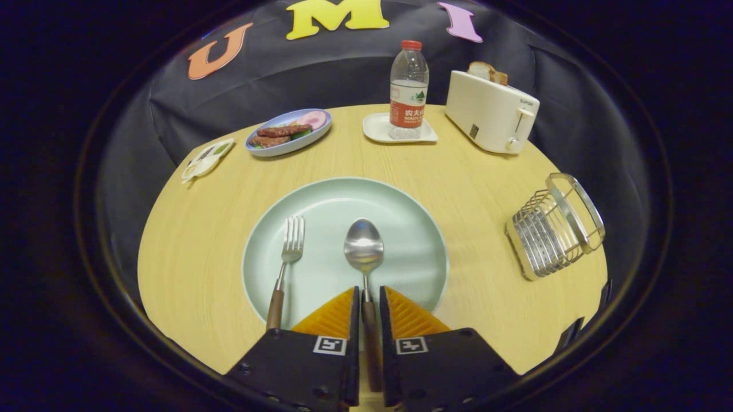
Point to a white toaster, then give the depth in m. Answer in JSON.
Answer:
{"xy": [492, 110], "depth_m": 0.226}

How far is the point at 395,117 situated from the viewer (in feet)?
0.938

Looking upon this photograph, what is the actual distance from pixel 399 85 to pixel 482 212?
25.3cm

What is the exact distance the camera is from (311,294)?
6.22 inches

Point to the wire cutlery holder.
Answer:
(555, 228)

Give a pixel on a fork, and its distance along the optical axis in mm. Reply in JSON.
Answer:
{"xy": [291, 243], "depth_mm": 191}

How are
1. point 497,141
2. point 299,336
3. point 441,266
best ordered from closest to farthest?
1. point 299,336
2. point 441,266
3. point 497,141

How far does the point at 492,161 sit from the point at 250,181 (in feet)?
1.519

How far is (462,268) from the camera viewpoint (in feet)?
0.578

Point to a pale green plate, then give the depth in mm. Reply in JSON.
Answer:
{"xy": [401, 206], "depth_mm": 207}

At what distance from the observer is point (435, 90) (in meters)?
0.530

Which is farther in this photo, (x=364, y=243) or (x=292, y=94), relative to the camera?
(x=292, y=94)

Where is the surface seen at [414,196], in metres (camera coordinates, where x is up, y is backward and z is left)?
(0.020, -0.242, -0.058)

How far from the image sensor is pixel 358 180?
0.718ft

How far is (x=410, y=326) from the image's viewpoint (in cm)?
8.2

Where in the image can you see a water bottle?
(409, 88)

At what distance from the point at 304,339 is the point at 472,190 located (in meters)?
0.281

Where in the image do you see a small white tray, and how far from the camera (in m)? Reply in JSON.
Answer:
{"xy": [378, 129], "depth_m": 0.359}

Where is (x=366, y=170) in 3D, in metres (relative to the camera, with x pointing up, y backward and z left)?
(0.069, -0.278, 0.008)

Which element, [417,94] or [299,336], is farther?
[417,94]

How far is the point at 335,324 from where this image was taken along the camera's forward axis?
0.286ft

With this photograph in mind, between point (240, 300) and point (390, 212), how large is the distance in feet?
0.730

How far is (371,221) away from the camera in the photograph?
0.210 metres
